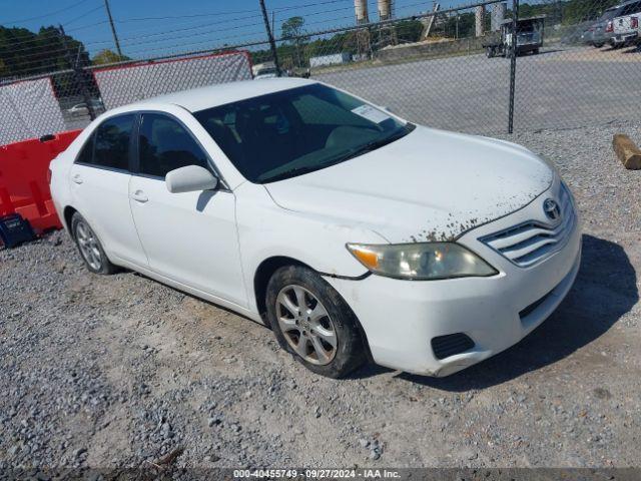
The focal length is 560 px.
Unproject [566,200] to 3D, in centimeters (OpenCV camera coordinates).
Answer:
(145, -23, 329)

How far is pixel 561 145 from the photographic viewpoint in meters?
7.07

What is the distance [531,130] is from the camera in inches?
328

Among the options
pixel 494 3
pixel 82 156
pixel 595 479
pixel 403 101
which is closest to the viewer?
pixel 595 479

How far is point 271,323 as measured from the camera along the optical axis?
336cm

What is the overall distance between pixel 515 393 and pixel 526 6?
33.6 ft

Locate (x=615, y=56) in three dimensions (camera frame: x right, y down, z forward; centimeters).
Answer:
(998, -622, 1886)

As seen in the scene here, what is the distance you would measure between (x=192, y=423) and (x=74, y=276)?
10.1ft

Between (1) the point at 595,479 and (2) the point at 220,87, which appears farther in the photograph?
(2) the point at 220,87

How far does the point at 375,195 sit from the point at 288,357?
3.98ft

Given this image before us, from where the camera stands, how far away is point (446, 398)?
2.93 metres

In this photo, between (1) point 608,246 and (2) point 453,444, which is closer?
(2) point 453,444

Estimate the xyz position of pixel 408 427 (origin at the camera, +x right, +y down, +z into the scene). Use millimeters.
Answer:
(436, 930, 2775)

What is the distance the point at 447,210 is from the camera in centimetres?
279

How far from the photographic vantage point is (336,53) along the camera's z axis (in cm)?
1120

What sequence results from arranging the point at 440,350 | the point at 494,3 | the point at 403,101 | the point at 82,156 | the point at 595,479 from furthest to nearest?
1. the point at 403,101
2. the point at 494,3
3. the point at 82,156
4. the point at 440,350
5. the point at 595,479

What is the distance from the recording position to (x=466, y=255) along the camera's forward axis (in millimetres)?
2668

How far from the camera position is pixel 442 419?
9.16 ft

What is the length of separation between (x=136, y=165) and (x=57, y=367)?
152 cm

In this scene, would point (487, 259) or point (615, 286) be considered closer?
point (487, 259)

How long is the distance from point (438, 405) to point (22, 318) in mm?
3647

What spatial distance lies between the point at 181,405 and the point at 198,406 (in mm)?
110

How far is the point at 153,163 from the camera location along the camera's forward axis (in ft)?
13.1
